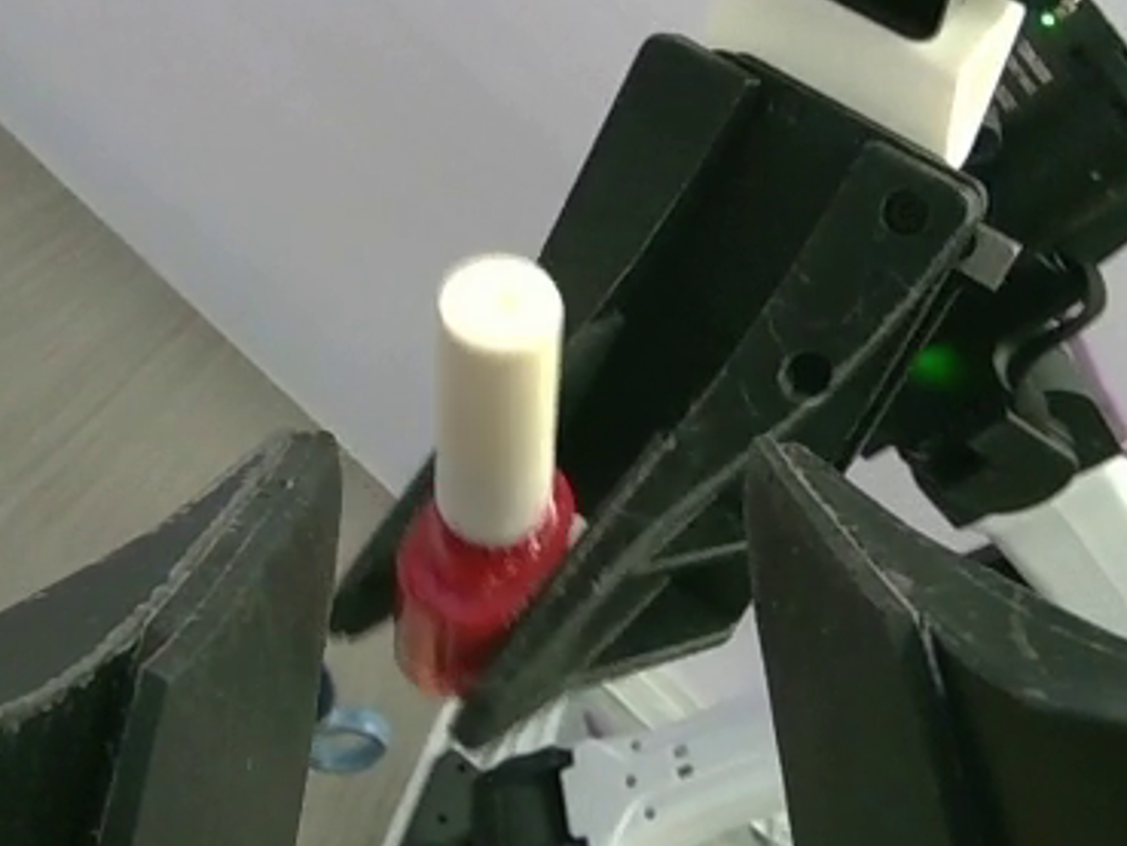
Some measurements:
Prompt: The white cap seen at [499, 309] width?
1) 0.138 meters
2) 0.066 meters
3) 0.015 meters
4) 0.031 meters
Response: 3

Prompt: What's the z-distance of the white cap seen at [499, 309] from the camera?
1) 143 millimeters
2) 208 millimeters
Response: 1

